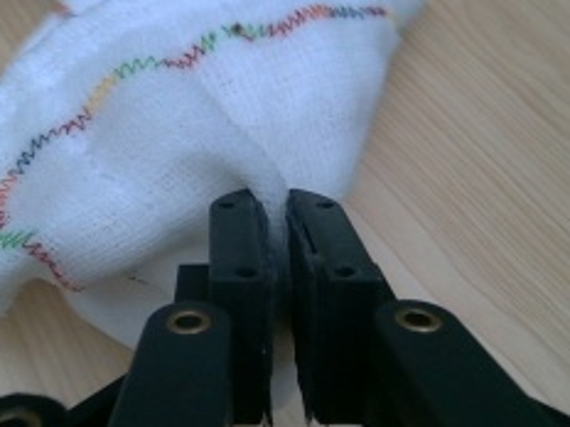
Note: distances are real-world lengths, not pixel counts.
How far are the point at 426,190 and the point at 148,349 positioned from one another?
13.8 cm

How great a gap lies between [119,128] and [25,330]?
6.1cm

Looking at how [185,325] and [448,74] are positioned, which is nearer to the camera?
[185,325]

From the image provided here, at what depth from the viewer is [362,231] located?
17.0 centimetres

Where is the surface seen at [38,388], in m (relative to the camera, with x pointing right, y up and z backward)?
(-0.061, -0.044, -0.128)

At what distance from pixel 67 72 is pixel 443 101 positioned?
135mm

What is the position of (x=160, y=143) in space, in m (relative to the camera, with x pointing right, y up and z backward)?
(-0.026, 0.014, -0.108)

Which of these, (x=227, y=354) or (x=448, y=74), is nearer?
(x=227, y=354)

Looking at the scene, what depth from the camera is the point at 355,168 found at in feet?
0.552

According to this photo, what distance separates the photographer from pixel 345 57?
0.578ft

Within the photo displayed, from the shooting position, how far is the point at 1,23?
6.92 inches

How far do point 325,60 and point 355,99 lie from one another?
16 mm

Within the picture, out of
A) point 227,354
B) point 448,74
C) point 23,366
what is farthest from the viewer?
point 448,74

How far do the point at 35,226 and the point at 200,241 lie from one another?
0.035m

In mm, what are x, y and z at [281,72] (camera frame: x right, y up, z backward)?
(-1, 43, -163)

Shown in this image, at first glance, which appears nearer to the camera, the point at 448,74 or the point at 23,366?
the point at 23,366

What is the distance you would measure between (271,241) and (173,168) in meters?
0.025

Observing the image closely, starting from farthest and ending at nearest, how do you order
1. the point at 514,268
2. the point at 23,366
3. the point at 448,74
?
the point at 448,74 → the point at 514,268 → the point at 23,366

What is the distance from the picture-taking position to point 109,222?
0.104 metres

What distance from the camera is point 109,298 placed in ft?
0.372

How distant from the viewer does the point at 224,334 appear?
0.067 metres

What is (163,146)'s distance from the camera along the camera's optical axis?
10.7 cm

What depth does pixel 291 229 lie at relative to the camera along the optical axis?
9.8 cm
